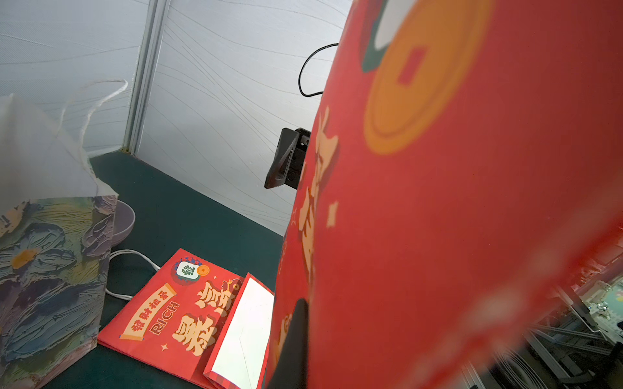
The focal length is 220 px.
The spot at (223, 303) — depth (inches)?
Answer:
18.0 inches
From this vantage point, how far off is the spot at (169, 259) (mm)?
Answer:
483 millimetres
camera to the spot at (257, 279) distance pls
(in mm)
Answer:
525 millimetres
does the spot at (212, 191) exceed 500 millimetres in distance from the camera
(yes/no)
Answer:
yes
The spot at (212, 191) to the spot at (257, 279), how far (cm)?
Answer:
38.6 centimetres
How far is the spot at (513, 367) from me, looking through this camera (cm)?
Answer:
106.2 centimetres
